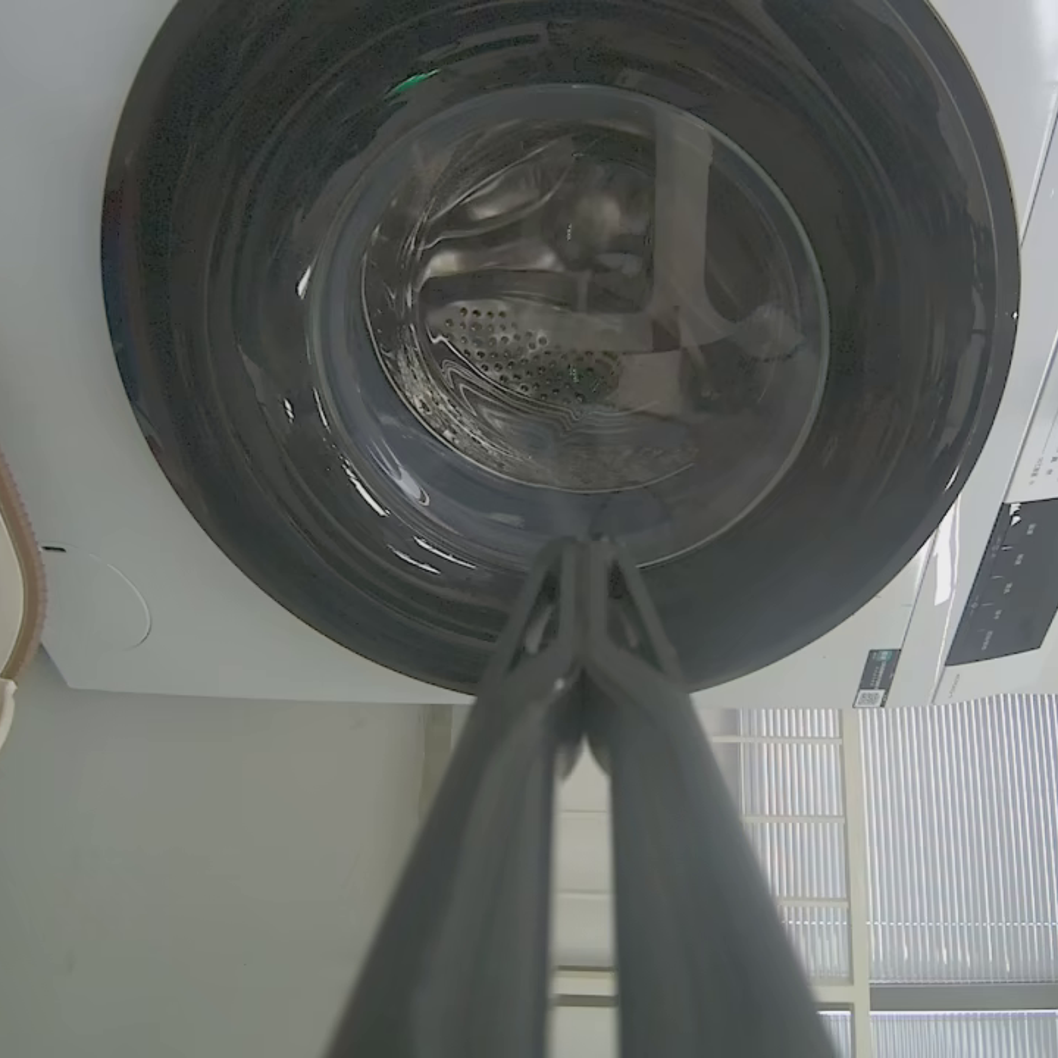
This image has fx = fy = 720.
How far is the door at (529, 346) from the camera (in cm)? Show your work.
True size ≈ 49.0 cm
Edge pixels: (113, 346), (1011, 346)
Size in the image = 1011 - 113 = 898 px
Distance = focal length × true size / size in the image = 720 × 49.0 / 898 = 39.3 cm
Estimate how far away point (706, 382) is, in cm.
46.9
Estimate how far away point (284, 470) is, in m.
0.443
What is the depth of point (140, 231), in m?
0.364
